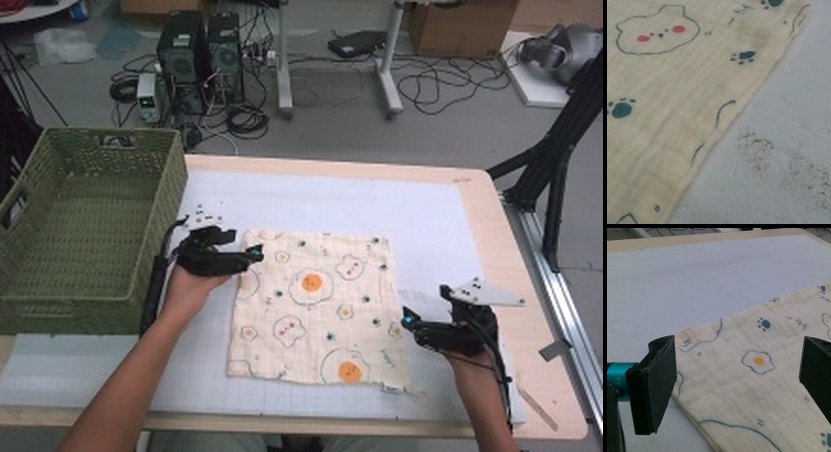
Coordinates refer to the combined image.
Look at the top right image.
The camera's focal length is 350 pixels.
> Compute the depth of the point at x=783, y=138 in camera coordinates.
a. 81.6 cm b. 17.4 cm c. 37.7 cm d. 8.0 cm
b
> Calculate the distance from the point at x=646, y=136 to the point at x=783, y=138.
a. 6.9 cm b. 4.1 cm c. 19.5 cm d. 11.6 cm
a
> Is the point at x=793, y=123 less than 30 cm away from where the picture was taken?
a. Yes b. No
a
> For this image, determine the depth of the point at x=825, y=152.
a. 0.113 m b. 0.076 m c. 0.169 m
c
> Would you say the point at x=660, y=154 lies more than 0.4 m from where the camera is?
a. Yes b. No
b
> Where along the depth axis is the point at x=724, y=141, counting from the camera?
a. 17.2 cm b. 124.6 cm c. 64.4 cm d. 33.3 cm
a
